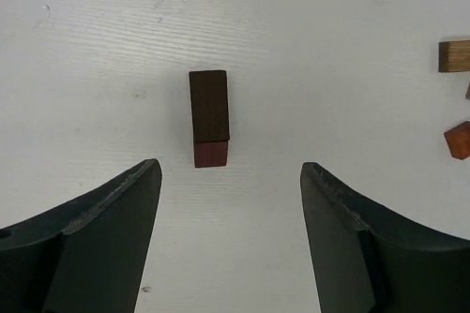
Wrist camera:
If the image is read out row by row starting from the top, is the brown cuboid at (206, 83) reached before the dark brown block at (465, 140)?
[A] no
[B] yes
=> B
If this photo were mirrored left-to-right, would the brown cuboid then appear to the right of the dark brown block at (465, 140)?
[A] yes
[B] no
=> A
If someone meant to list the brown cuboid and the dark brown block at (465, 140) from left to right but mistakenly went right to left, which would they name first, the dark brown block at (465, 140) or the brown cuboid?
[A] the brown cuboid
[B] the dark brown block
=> B
